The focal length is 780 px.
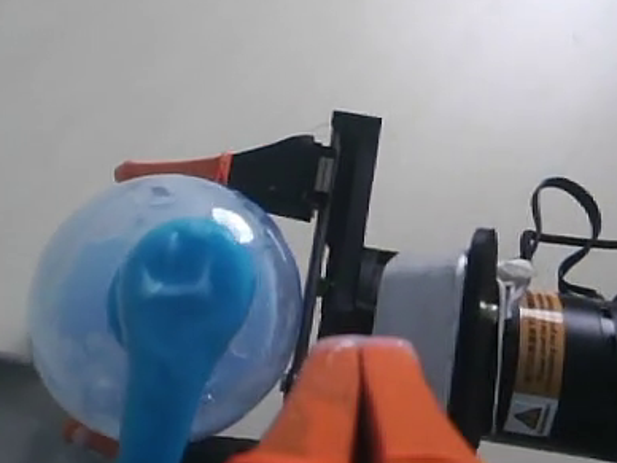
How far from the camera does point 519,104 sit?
1.759 feet

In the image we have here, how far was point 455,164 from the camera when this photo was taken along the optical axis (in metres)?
0.504

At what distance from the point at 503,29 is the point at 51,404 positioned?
38.8 centimetres

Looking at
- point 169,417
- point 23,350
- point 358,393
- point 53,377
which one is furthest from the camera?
point 23,350

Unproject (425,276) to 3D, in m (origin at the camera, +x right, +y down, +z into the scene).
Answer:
(0.032, 0.012, 0.211)

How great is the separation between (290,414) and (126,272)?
0.082 metres

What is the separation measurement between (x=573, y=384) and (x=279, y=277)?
10.4 cm

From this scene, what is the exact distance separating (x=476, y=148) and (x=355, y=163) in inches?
9.85

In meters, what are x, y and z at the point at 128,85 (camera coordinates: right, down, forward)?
(-0.106, -0.087, 0.468)

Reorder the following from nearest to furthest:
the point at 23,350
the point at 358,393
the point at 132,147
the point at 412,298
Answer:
the point at 358,393 → the point at 412,298 → the point at 23,350 → the point at 132,147

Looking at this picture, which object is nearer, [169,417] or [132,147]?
[169,417]

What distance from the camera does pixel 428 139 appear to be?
506 millimetres

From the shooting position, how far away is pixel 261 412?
1.363ft

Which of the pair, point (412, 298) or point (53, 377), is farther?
point (53, 377)

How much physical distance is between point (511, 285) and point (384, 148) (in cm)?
24.4

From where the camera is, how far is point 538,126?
53.2 cm

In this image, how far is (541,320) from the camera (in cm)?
26.4

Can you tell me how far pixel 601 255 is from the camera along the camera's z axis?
505 millimetres

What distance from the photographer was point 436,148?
505 mm

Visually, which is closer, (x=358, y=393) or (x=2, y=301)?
(x=358, y=393)

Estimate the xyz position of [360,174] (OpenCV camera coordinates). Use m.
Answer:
(0.019, -0.021, 0.281)

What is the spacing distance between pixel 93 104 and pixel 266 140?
0.333 feet

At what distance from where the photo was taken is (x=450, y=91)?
0.525 metres
